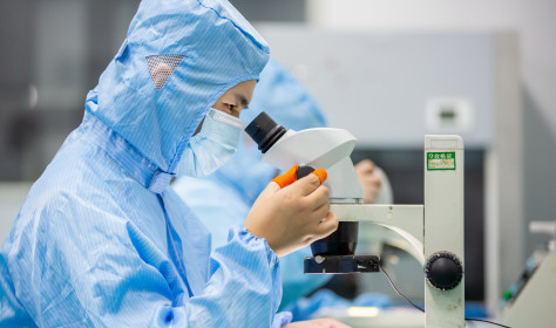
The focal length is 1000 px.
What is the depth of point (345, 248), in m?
1.601
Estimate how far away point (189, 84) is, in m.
1.611
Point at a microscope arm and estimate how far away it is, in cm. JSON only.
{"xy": [390, 220], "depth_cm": 158.4}
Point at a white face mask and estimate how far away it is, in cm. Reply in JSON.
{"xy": [210, 144], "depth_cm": 172.3}
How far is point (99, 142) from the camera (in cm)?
162.3
